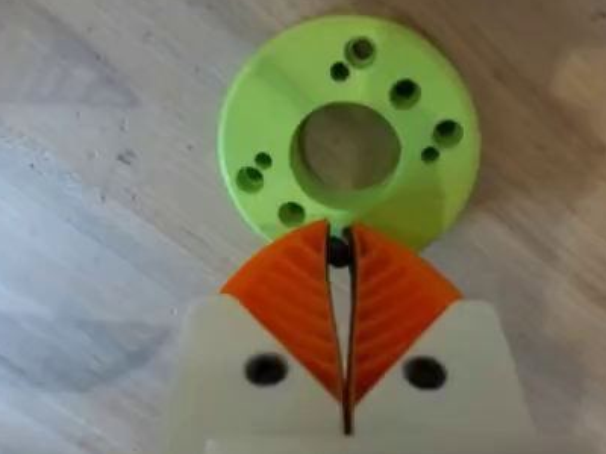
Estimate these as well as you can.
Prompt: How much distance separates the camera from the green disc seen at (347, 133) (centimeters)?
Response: 20.6 centimeters

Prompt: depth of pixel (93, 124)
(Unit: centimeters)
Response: 22.3 centimeters

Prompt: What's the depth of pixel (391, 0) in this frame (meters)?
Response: 0.189 meters

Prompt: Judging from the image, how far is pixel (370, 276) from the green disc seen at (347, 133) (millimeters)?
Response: 68 millimeters

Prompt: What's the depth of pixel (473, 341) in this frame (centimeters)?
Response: 12.7 centimeters

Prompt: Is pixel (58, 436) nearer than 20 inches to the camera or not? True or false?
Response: True

